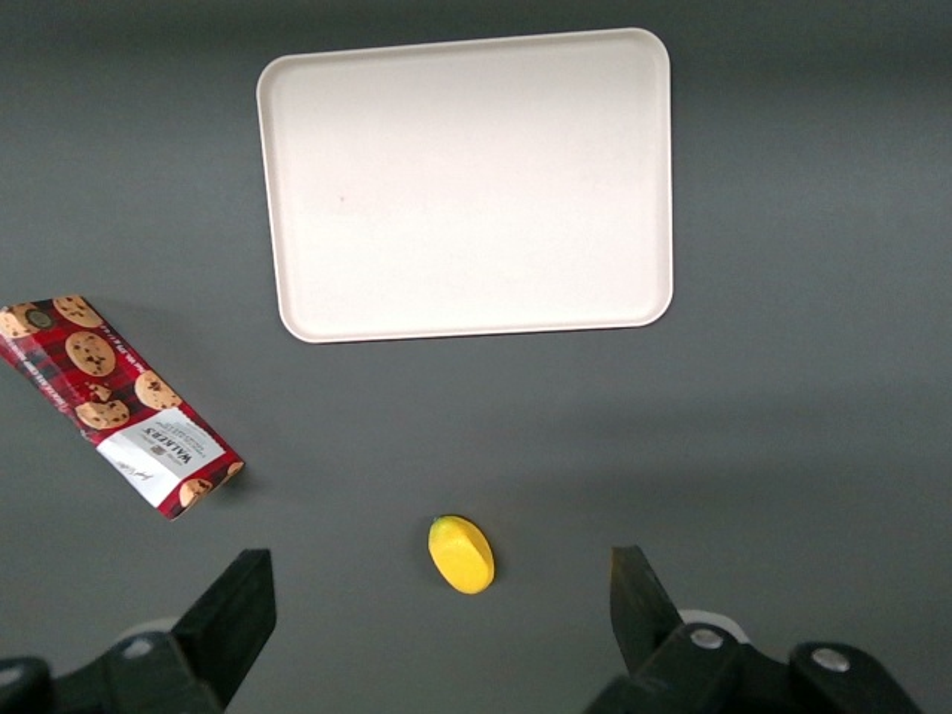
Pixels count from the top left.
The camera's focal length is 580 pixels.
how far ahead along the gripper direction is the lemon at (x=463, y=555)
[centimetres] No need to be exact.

37 cm ahead.

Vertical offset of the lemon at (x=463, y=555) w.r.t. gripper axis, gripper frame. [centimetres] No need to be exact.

About 20 cm down.

